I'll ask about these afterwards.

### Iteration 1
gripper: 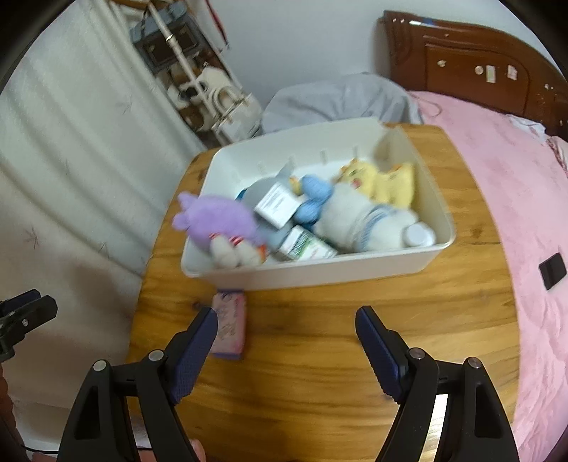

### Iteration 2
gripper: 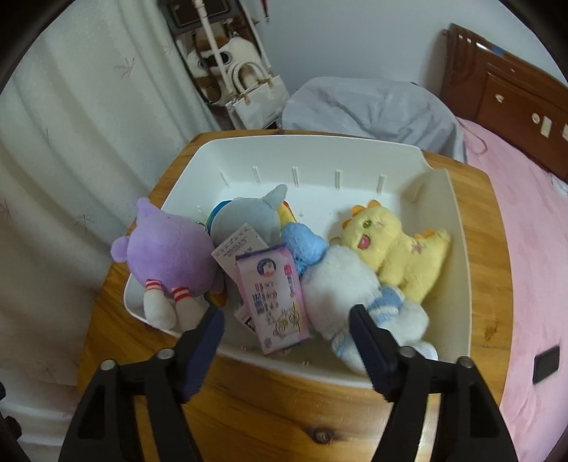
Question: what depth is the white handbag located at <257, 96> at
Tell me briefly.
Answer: 49.2 cm, roughly.

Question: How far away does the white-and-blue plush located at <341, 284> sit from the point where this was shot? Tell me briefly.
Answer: Close to 15.1 cm.

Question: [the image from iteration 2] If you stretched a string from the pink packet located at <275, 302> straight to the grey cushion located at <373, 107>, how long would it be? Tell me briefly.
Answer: About 54.5 cm.

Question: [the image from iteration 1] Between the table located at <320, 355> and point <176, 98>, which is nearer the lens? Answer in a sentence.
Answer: That's the table located at <320, 355>.

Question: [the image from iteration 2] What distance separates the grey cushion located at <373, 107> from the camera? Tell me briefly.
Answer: Depth: 44.2 cm.

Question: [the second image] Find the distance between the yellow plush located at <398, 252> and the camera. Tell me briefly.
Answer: 17.4 cm, roughly.

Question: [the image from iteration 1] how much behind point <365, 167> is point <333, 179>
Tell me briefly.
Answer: Around 7.9 cm, I think.

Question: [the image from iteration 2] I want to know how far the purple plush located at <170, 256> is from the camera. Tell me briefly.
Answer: Roughly 15.3 cm.

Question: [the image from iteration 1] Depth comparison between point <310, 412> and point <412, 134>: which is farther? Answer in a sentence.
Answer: It would be point <412, 134>.

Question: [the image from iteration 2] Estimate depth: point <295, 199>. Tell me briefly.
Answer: Around 28.7 cm.

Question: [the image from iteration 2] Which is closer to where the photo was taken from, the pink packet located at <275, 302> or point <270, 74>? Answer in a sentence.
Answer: The pink packet located at <275, 302> is nearer the lens.

